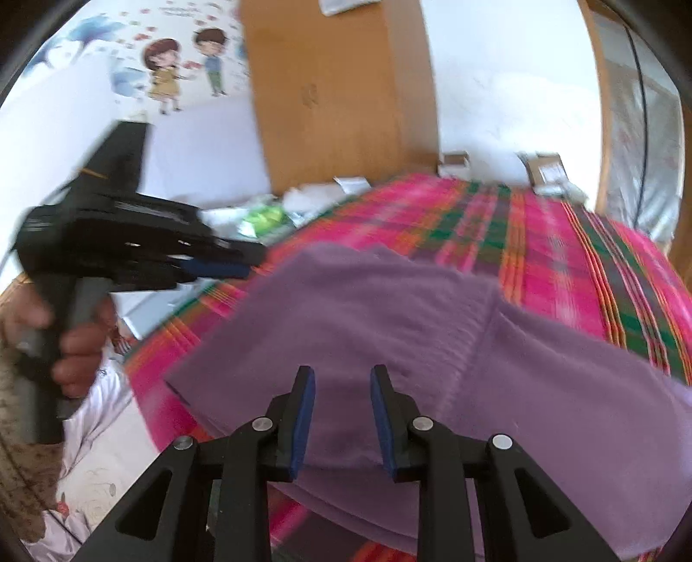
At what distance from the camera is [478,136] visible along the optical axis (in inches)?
43.27

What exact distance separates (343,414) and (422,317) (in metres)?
0.08

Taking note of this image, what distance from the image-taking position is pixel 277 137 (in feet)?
3.79

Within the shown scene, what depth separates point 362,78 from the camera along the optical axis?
0.76 m

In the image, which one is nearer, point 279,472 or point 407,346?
point 279,472

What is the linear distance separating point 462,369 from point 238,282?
0.27 metres

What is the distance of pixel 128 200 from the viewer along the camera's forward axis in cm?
9.5

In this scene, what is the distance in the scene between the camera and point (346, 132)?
961 mm

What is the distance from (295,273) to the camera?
0.24 meters

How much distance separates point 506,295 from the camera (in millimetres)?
224

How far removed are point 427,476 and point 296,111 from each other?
136.5cm

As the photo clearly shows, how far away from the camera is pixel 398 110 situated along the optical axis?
79.6 centimetres

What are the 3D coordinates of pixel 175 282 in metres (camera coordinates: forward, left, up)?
(0.187, 0.139, 0.017)

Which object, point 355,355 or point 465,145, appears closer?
point 355,355

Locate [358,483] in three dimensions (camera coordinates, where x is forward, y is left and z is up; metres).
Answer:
(0.113, -0.007, -0.092)

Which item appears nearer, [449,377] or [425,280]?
[449,377]

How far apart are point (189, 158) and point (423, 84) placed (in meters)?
1.18

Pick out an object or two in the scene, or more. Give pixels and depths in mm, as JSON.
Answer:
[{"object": "purple fleece garment", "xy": [389, 320], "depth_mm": 182}]
